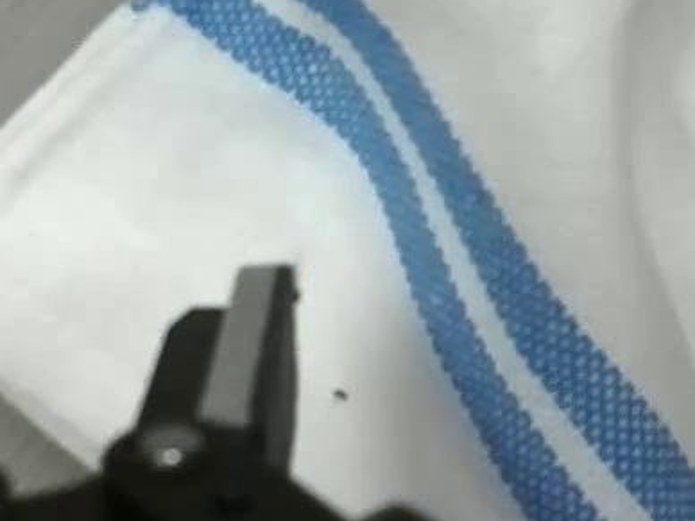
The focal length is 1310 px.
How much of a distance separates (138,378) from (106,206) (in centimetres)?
2.9

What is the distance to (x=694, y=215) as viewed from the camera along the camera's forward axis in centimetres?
19.8

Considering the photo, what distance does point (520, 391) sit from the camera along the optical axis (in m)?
0.179

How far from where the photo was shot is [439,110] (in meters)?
0.181

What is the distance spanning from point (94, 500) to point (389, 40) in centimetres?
9.0

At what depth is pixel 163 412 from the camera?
0.125m

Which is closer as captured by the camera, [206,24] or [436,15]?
[436,15]

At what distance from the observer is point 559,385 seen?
174 millimetres

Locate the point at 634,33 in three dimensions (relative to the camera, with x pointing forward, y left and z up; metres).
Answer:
(0.177, -0.039, 0.031)

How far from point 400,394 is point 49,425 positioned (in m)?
0.065

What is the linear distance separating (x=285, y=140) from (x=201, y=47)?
21mm

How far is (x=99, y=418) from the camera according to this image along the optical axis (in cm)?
22.4

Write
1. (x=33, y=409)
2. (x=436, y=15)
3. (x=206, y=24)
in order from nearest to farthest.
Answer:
(x=436, y=15) → (x=206, y=24) → (x=33, y=409)

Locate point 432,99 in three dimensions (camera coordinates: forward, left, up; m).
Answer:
(0.181, -0.012, 0.022)

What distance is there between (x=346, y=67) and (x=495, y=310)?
43 mm

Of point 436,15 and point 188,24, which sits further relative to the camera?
point 188,24

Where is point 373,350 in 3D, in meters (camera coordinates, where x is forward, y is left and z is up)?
(0.205, -0.004, -0.014)

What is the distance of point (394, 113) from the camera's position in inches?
7.35

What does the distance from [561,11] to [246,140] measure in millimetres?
61

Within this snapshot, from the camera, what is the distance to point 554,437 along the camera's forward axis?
0.176m

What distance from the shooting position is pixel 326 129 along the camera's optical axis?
20.1 centimetres

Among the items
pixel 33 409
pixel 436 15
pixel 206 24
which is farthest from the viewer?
pixel 33 409
